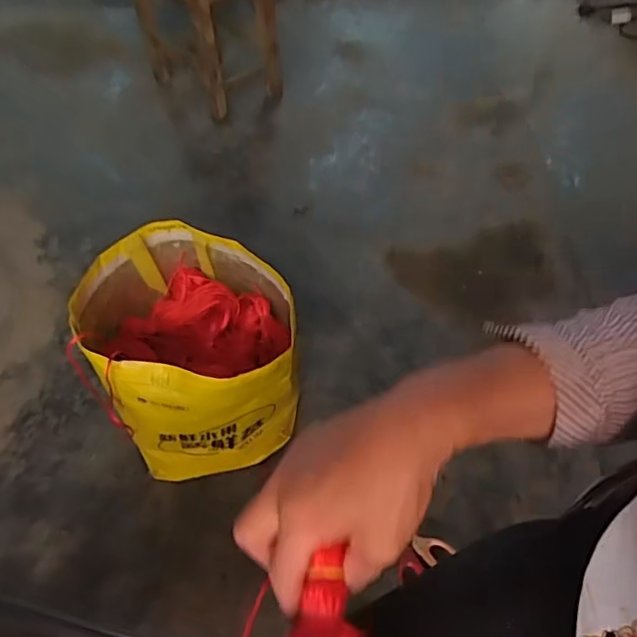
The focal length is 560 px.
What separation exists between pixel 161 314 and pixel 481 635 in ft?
1.932

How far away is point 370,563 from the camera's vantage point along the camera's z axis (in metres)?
0.308

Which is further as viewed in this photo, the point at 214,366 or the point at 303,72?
the point at 303,72

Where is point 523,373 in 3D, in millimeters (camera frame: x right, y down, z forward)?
(119, 32, 323)

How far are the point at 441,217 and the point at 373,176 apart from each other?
0.656 ft

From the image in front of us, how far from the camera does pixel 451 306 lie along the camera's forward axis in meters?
0.878

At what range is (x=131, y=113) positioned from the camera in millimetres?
1360

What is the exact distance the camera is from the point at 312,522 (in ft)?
0.993

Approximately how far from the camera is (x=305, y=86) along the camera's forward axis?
142.9cm

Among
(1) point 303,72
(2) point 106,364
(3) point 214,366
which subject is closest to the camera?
(2) point 106,364

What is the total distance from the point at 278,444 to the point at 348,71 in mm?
1013

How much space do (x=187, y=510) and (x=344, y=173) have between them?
26.91 inches

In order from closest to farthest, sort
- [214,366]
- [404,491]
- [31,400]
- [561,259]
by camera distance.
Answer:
1. [404,491]
2. [214,366]
3. [31,400]
4. [561,259]

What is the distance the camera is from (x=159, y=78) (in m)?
1.415

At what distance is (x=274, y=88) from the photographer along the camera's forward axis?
1.285 metres

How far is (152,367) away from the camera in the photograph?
587mm

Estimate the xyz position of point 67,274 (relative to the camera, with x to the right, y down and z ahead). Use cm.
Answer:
(-43.3, -7.6, 97.8)

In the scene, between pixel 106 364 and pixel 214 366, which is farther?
pixel 214 366

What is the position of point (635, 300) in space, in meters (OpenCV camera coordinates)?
(0.205, -0.012, 0.358)

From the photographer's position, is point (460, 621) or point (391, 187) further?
point (391, 187)

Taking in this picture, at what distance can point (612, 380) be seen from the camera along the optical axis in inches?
12.70

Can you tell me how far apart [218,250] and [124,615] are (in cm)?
45.0

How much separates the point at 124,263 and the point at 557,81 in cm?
99.1
